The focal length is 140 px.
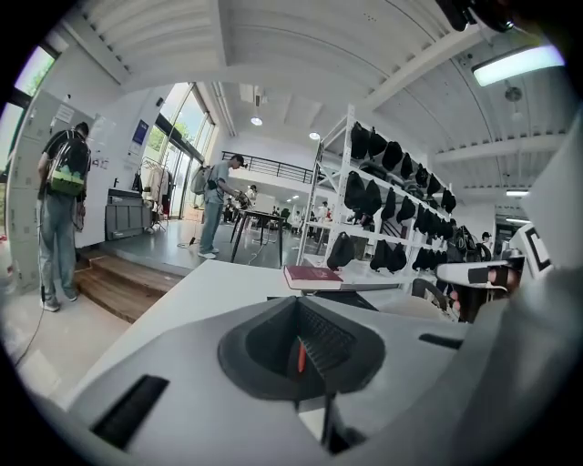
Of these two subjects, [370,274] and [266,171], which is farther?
[266,171]

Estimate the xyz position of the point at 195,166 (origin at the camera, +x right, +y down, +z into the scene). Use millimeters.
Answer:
(-3555, -2297, 4029)

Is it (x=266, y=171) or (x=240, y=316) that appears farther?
(x=266, y=171)

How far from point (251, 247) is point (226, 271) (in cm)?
227.8

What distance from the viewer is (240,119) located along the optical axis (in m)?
4.697

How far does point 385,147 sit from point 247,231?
13.023 ft

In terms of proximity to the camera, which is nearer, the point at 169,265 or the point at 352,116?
the point at 352,116

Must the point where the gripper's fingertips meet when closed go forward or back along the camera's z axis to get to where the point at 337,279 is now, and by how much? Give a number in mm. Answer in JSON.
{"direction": "forward", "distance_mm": 419}

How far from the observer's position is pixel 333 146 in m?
1.260

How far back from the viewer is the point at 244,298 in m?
0.369

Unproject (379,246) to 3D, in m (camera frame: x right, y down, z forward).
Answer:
(0.654, 0.125, 0.965)

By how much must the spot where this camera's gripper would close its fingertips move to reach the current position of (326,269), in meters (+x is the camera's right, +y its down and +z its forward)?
(0.143, 0.137, 0.523)

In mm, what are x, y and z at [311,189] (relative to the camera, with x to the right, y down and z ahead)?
(169, -425, 1404)

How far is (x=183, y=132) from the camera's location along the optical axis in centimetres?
286.6

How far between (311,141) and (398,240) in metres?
6.182

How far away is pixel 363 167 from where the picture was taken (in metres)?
1.130

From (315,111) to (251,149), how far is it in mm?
3041

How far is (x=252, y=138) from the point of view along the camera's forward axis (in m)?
5.244

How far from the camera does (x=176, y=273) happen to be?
123.0cm

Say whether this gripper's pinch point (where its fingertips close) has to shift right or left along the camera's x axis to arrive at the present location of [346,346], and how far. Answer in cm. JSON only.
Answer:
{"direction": "right", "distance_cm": 1.8}

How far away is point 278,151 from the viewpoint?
5580 millimetres

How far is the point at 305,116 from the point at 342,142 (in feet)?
15.728

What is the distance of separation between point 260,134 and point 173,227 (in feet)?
16.528

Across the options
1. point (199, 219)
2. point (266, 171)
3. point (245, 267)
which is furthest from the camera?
point (266, 171)

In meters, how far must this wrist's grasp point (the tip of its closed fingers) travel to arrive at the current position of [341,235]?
0.807

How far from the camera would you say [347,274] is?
102.5 centimetres

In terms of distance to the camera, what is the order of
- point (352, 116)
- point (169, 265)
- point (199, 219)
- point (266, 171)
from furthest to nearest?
point (266, 171), point (199, 219), point (169, 265), point (352, 116)
